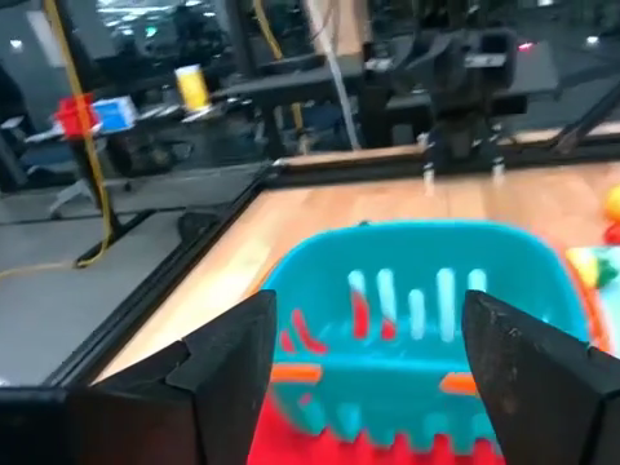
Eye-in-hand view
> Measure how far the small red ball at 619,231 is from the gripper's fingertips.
43.3 centimeters in a straight line.
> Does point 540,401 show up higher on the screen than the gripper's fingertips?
No.
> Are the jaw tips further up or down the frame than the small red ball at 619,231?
In the frame, the jaw tips appear further down.
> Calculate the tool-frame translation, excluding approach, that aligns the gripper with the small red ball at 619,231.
It's 28.6 centimeters to the right and 8.7 centimeters down in the gripper's frame.
